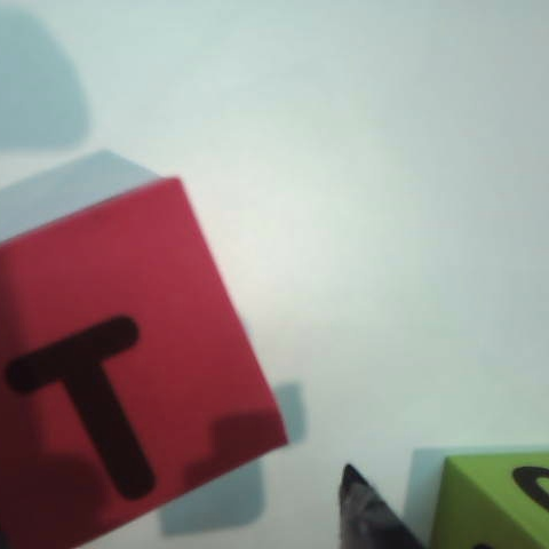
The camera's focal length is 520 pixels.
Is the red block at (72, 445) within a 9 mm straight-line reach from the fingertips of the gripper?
nope
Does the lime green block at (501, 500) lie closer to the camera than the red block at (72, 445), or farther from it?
farther
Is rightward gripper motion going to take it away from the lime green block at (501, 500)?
nope
